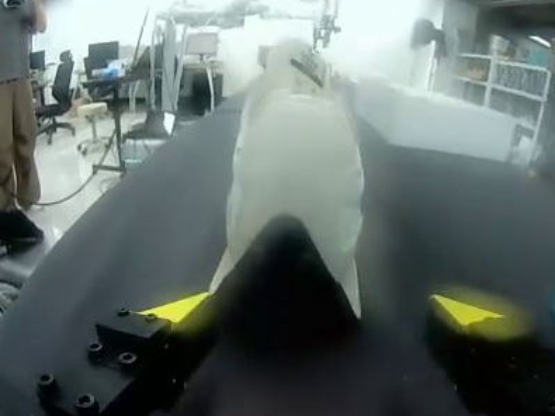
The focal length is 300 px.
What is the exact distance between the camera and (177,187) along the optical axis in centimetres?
30.5

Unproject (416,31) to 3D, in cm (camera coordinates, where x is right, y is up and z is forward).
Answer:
(219.9, 292.7, 386.5)

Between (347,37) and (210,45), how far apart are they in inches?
85.69

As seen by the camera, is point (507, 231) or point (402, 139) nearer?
point (507, 231)

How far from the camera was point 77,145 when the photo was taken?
2703 millimetres

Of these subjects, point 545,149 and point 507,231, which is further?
point 545,149

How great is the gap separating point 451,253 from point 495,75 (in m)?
4.447

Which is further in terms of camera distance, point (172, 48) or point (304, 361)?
point (172, 48)

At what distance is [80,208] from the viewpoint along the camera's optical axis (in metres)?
1.663

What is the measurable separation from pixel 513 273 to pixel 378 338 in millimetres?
150

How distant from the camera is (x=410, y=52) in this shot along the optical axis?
13.477 feet

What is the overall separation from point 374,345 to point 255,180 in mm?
110

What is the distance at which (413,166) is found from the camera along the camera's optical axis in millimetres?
405

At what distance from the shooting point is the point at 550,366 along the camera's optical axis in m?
0.042

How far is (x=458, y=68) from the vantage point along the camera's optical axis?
4.008 meters

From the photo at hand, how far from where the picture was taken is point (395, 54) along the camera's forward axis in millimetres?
4131

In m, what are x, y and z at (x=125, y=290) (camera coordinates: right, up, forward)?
(-0.102, -0.054, 0.174)

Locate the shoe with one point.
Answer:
(295, 167)
